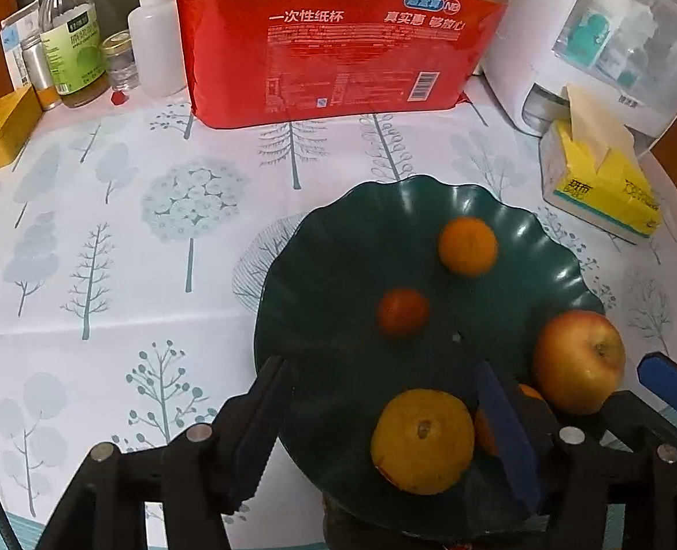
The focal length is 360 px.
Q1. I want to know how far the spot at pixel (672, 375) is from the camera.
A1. ~10.4cm

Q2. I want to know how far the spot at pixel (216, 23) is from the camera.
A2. ~19.3cm

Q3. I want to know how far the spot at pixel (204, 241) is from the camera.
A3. ~24.2cm

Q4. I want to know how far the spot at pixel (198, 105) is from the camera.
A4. ~27.9cm

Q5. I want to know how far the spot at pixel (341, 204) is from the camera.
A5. ~23.7cm

